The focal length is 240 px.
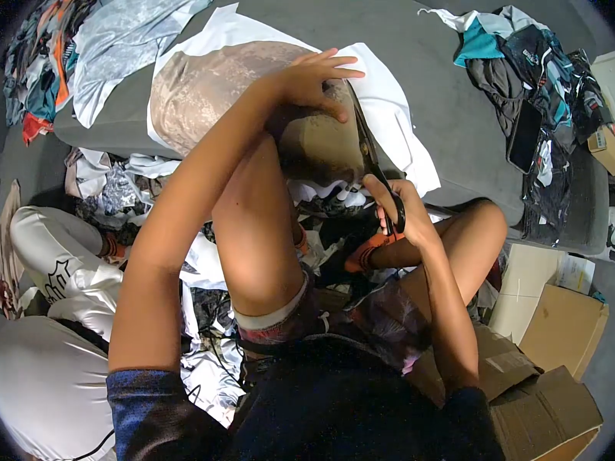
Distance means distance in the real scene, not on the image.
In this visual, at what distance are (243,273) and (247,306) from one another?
54mm

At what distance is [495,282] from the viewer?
74.7cm

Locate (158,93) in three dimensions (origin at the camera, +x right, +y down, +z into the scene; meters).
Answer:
(-0.257, -0.237, 0.294)

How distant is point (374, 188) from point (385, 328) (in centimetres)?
27.3

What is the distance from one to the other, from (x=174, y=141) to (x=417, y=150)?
0.41 meters

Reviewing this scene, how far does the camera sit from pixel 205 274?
0.62 m

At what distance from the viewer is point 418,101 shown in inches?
13.12

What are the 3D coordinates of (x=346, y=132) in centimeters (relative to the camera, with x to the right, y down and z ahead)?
(5.7, -14.7, 32.7)

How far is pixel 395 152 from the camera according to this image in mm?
338

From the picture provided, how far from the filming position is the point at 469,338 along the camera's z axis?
258 mm

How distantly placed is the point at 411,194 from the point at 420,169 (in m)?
0.09

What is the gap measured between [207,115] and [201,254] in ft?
1.30

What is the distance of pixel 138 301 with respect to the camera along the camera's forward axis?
158 millimetres

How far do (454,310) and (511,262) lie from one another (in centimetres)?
97.1

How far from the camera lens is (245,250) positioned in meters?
0.30

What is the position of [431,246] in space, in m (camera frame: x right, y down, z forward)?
(0.163, 0.021, 0.279)

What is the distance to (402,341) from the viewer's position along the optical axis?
0.39 m

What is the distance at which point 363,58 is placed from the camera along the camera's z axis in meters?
0.32
